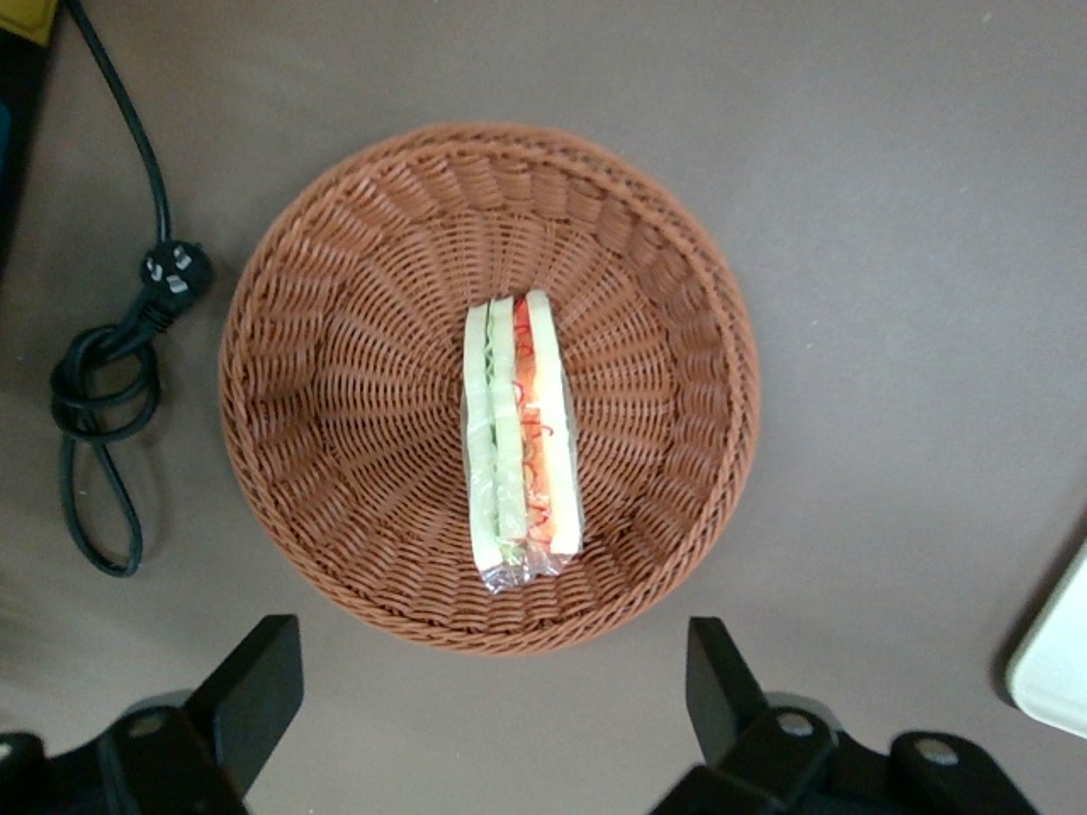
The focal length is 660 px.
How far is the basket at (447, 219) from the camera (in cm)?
35.5
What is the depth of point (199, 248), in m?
0.383
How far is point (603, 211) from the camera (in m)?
0.348
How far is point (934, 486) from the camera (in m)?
0.416
